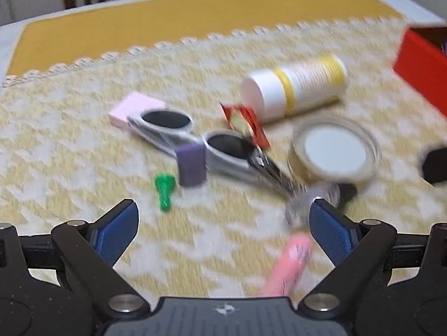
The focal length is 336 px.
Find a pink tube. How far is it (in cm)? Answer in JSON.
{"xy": [289, 267], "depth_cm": 18.9}
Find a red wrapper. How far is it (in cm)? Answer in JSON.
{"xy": [244, 122], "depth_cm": 27.9}
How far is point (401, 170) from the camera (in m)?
0.272
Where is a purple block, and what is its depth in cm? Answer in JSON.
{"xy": [191, 165], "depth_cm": 24.3}
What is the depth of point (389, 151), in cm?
28.8
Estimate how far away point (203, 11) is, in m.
0.503
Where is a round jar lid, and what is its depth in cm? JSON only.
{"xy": [335, 151], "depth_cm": 26.1}
